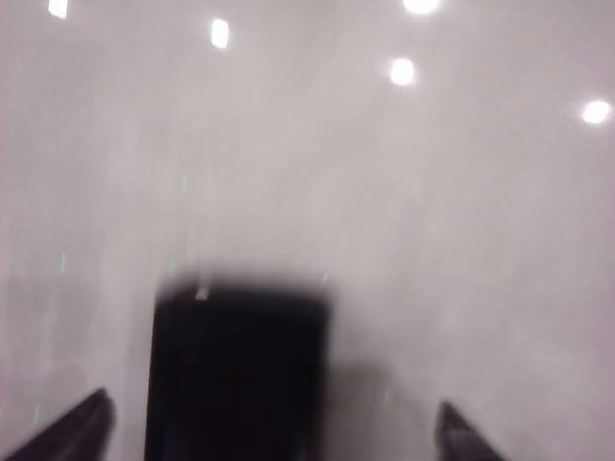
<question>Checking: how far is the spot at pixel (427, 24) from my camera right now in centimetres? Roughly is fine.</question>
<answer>14 cm</answer>
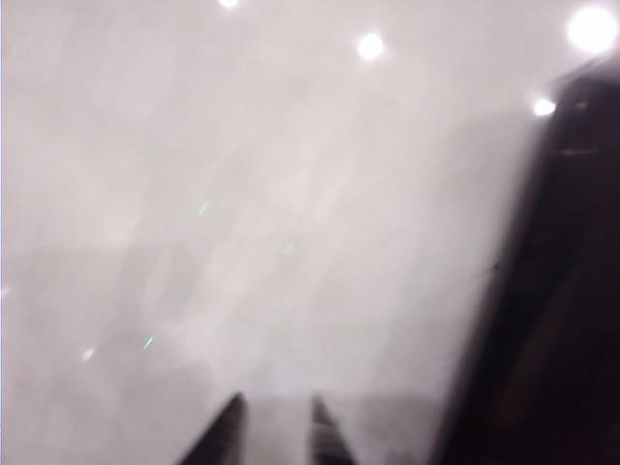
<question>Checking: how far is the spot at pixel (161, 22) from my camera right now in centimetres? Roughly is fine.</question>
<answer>16 cm</answer>
